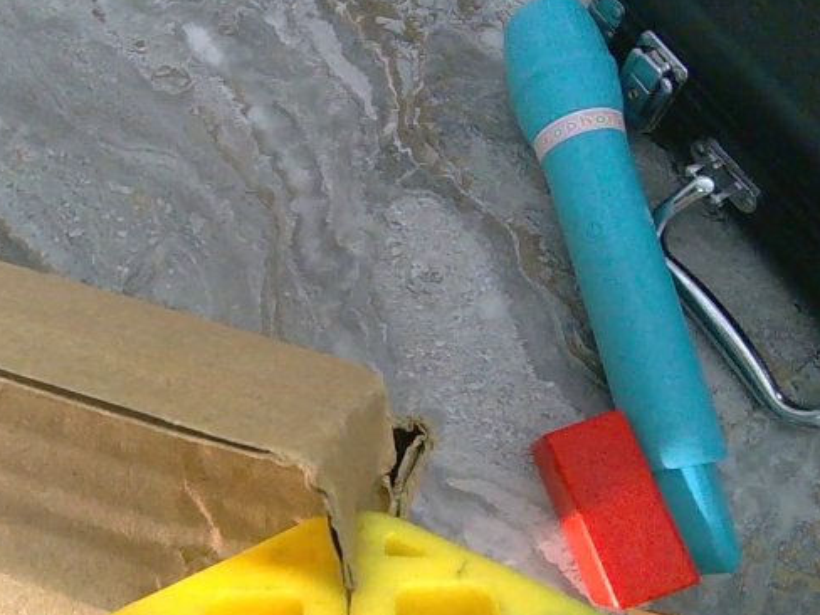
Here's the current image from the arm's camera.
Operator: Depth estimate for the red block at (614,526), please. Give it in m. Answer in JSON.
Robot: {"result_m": 0.217}
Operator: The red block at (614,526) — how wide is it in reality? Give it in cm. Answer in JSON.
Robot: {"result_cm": 3.8}
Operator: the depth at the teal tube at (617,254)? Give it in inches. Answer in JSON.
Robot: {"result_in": 9.7}
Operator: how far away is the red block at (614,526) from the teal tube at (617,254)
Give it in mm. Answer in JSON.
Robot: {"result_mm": 98}
